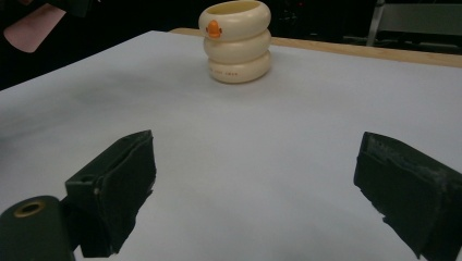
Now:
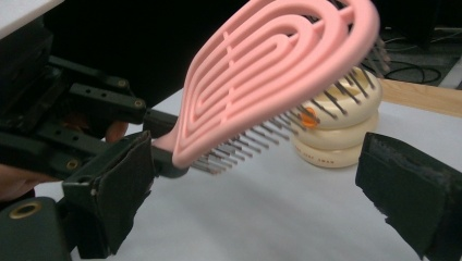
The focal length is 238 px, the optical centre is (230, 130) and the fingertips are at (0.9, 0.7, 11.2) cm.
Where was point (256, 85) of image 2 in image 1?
out of view
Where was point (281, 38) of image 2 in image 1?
out of view
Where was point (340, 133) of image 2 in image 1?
[241, 46]
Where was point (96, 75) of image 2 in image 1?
out of view
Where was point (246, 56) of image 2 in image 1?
out of view
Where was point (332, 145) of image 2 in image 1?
[235, 58]
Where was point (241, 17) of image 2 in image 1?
out of view
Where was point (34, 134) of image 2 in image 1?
out of view
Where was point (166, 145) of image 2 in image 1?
out of view
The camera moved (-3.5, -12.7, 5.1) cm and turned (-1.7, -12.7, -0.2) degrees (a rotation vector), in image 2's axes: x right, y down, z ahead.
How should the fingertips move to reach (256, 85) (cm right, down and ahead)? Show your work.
In image 1: out of view, so can't triangulate
Depth by eye ~ 9.3 cm
Right of the camera = (x - centre x) * depth / focal length = (256 - 230) * 9.3 / 238 = 1.0 cm
Down from the camera = (y - centre y) * depth / focal length = (85 - 130) * 9.3 / 238 = -1.8 cm
Offset = (right, down, depth) - fingertips = (1.0, -1.8, 9.3) - (0.9, 0.7, 11.2) = (0.1, -2.5, -1.9) cm
If I closed now, would that point be between the fingertips? no
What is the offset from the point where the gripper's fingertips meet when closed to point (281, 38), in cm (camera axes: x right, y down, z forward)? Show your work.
In image 1: out of view, so can't triangulate
Depth by eye ~ 9.4 cm
Right of the camera = (x - centre x) * depth / focal length = (281 - 230) * 9.4 / 238 = 2.0 cm
Down from the camera = (y - centre y) * depth / focal length = (38 - 130) * 9.4 / 238 = -3.6 cm
Offset = (right, down, depth) - fingertips = (2.0, -3.6, 9.4) - (0.9, 0.7, 11.2) = (1.1, -4.3, -1.8) cm
If I closed now, would that point be between the fingertips? no
